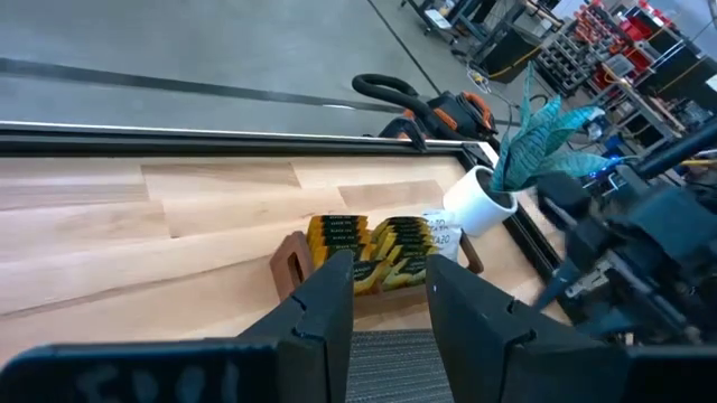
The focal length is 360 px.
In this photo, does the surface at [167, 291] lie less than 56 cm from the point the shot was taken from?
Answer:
Yes.
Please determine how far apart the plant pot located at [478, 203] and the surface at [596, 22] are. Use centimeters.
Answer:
465.1 cm.
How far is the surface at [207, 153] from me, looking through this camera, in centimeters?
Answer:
41.1 cm.
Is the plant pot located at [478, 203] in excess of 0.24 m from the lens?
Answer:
Yes.
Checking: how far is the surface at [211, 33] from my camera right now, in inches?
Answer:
84.6 in.
